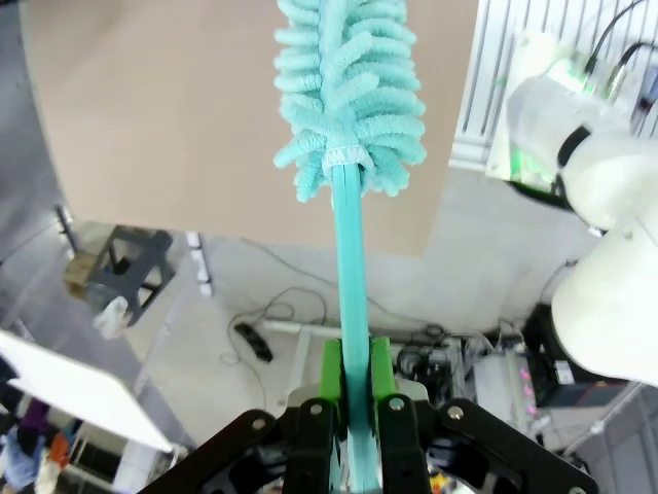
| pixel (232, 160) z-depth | 46 cm |
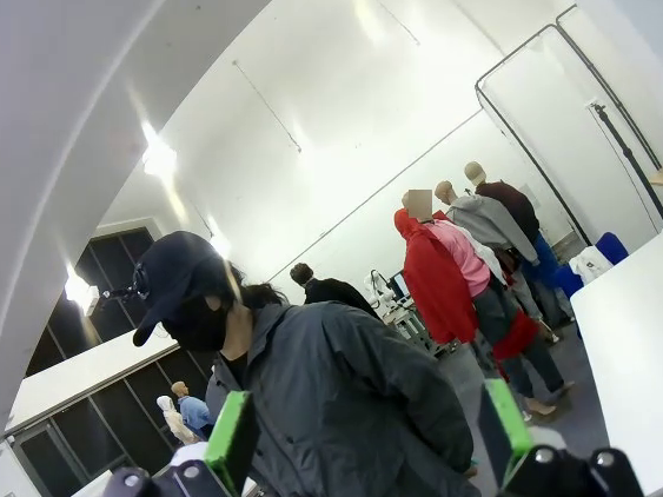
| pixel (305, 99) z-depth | 558 cm |
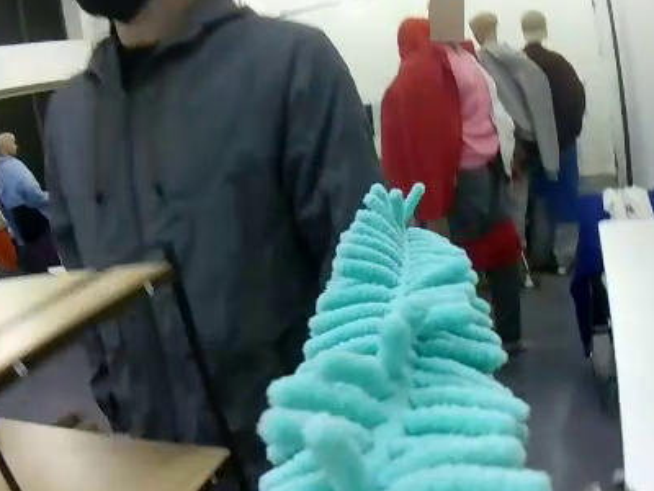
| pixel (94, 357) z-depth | 86 cm |
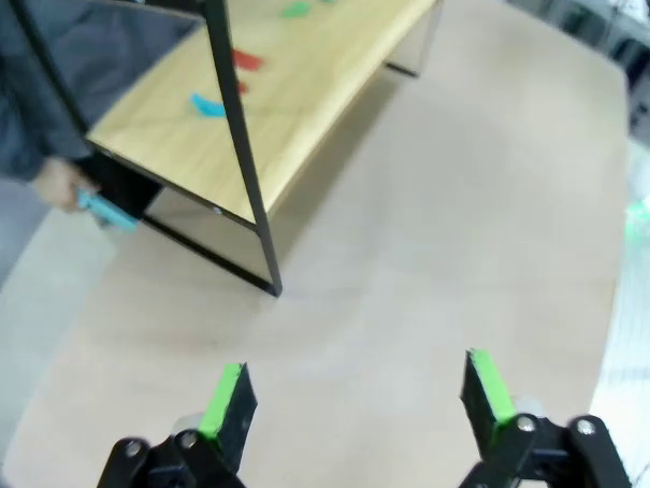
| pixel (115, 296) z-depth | 41 cm |
